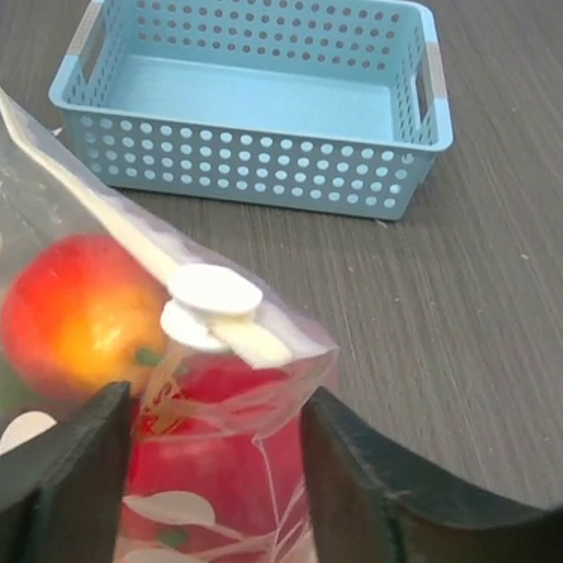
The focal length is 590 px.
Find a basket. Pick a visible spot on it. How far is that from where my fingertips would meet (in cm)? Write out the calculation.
Where the fingertips would meet: pixel (213, 398), depth ≈ 14.9 cm
Basket: pixel (279, 95), depth ≈ 57.5 cm
Forward = object depth − fingertip depth = 57.5 − 14.9 = 42.6 cm
Right of the fingertips ≈ 5.8 cm
Down from the fingertips ≈ -24.4 cm
Total distance = √(forward² + right² + down²) = √(42.6² + 5.8² + (-24.4)²) = 49.4 cm
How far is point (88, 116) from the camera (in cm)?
42.9
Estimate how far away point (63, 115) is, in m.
0.430
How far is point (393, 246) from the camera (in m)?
0.476
